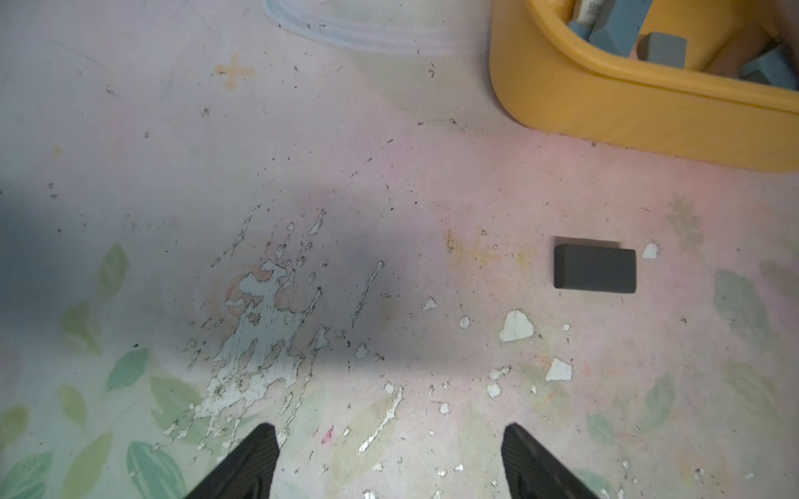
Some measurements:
In the photo, does the yellow storage box at (575,90) sit to the right or to the left of the fingertips? Answer: right
Quick one: is the gripper right or left of the dark eraser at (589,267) in the frame? Answer: left
Would a 3 cm forward shift leave the gripper's fingertips short of the dark eraser? Answer yes or no. Answer: yes
which vertical way in the frame should the gripper move to stay clear of the yellow storage box at (575,90)? Answer: down
In the displayed image, does the dark eraser lie down or up relative to the yellow storage box at (575,90)? Answer: down
